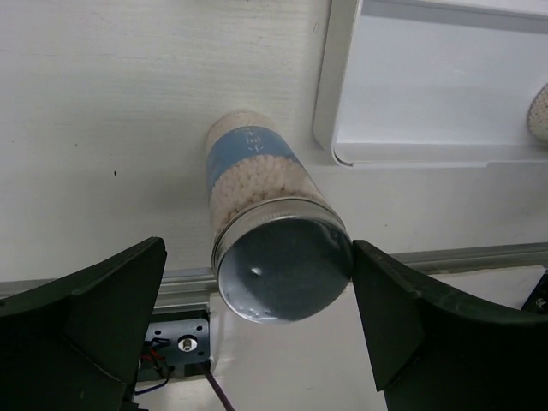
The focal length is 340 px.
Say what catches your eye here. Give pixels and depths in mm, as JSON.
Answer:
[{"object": "white bottle", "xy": [274, 248], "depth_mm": 128}, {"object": "tray", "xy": [428, 94], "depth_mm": 264}, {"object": "tabletop", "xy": [103, 128], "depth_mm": 234}]

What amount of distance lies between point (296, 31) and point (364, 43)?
4.9 centimetres

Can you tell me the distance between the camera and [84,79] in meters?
0.216

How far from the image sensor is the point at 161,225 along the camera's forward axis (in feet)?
0.922

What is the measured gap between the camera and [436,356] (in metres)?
0.071

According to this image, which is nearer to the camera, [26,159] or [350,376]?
[26,159]

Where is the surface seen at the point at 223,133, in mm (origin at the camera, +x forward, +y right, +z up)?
(219, -29, 49)

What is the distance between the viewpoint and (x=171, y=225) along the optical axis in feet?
0.928

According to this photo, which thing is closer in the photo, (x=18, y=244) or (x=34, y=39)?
(x=34, y=39)

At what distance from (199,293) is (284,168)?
21.1cm

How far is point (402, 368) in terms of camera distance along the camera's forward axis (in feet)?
0.294

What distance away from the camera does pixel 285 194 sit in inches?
5.32

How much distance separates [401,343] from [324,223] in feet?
0.165

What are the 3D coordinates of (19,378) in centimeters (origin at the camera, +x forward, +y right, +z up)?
(6.6, -4.9, -3.4)

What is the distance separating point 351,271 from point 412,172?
0.652 feet

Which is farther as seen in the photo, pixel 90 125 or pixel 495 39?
pixel 495 39

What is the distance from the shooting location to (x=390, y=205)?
0.319 meters

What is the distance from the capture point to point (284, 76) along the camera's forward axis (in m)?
0.241
